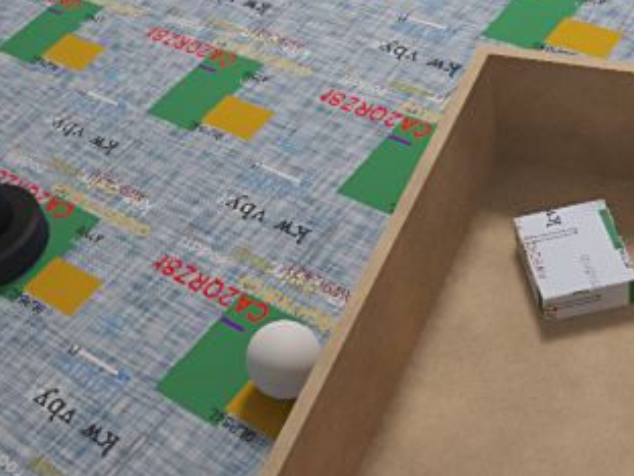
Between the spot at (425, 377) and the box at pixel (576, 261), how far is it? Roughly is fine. Around 14 centimeters.
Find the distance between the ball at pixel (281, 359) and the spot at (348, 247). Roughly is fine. Around 16 centimeters.
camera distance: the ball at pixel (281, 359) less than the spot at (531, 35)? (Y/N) Y.
